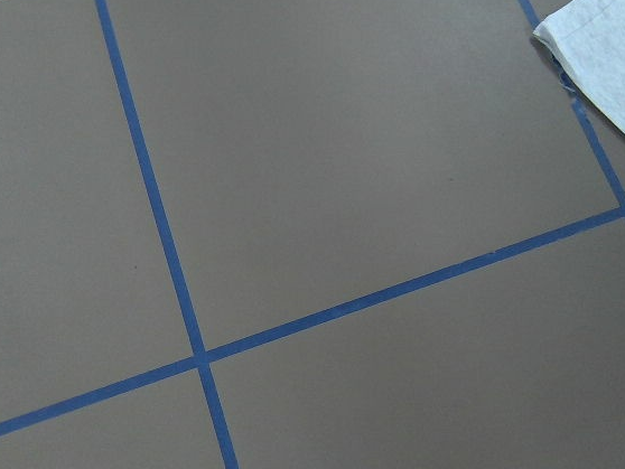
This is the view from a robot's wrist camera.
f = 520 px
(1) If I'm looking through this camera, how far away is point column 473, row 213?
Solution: 0.468 meters
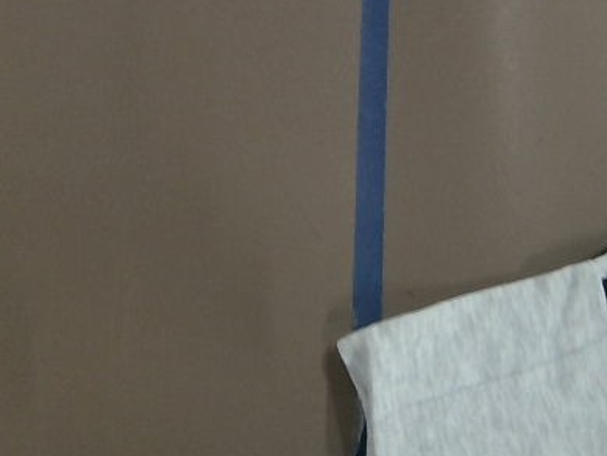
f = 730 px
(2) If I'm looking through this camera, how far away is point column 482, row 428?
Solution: 0.238 meters
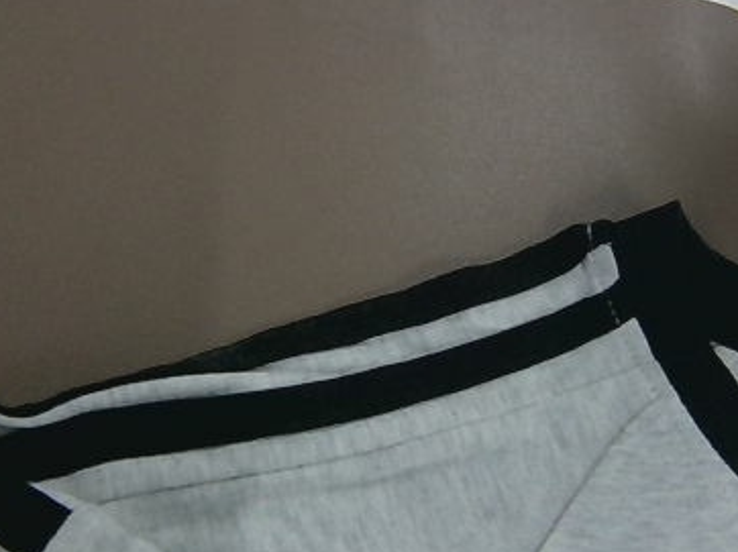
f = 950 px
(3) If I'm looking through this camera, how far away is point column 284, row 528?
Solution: 0.230 meters
